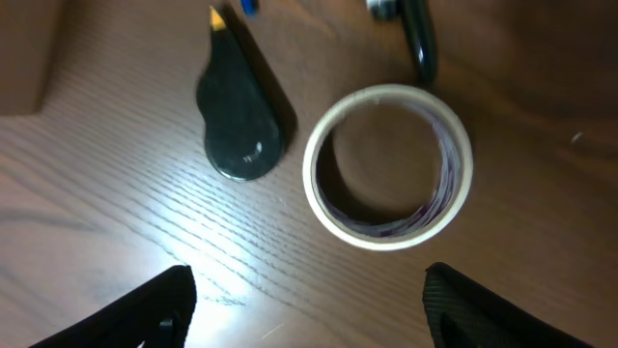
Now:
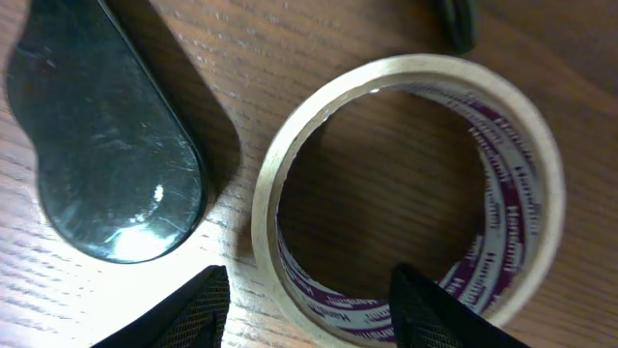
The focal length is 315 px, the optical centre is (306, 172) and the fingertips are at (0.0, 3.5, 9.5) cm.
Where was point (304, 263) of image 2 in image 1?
[328, 195]
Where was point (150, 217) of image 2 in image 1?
[254, 159]
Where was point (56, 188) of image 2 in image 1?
[213, 142]
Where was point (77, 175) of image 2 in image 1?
[223, 137]
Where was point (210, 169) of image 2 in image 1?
[284, 139]
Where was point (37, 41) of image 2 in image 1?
[213, 72]
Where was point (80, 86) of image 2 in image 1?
[229, 95]
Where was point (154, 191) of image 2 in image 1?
[257, 147]
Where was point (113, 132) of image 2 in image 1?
[242, 118]
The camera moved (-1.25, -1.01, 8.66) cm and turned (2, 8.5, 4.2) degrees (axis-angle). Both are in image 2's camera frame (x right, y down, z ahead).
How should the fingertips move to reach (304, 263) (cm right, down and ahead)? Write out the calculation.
Match in image 1: (328, 195)
Lens distortion: small
Without the rotation = (328, 195) rotated by (-2, -8.5, -4.2) degrees = (283, 206)
Disparity in y = 206 - 263 = -57 px
Pixels from centre = 206 - 172 = 34 px
Depth = (focal length × move down - pixels from centre × move ahead) / disparity = (315 × (-1.01) - 34 × 8.66) / (-57) = (-318.15 - 294.44) / (-57) = -612.59 / (-57) = 10.7 cm
Right of the camera = (x - centre x) × depth / focal length = (304 - 306) × 10.7 / 315 = -0.1 cm
Down from the camera = (y - centre y) × depth / focal length = (263 - 172) × 10.7 / 315 = 3.1 cm
Offset = (right, down, depth) - fingertips = (-0.1, 3.1, 10.7) - (0.0, 3.5, 9.5) = (-0.1, -0.4, 1.2) cm
Between the fingers? maybe
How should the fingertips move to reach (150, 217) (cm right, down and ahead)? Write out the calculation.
Match in image 1: (254, 159)
Lens distortion: small
Without the rotation = (254, 159) rotated by (-2, -8.5, -4.2) degrees = (204, 175)
Disparity in x = 204 - 150 = 54 px
Pixels from centre = 204 - 306 = -102 px
Depth = (focal length × move right - pixels from centre × move ahead) / disparity = (315 × (-1.25) - (-102) × 8.66) / 54 = (-393.75 - (-883.32)) / 54 = 489.57 / 54 = 9.1 cm
Right of the camera = (x - centre x) × depth / focal length = (150 - 306) × 9.1 / 315 = -4.5 cm
Down from the camera = (y - centre y) × depth / focal length = (217 - 172) × 9.1 / 315 = 1.3 cm
Offset = (right, down, depth) - fingertips = (-4.5, 1.3, 9.1) - (0.0, 3.5, 9.5) = (-4.5, -2.2, -0.4) cm
Between the fingers? no
